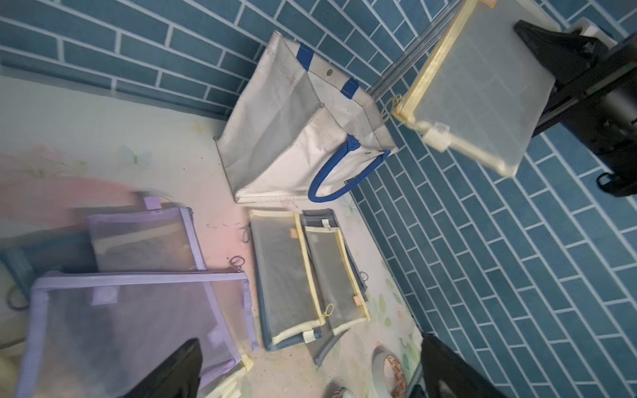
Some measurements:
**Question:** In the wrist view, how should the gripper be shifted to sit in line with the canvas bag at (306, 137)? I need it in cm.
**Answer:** Left 0.8 cm, up 2.7 cm.

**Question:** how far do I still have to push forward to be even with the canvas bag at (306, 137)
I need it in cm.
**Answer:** 31.3 cm.

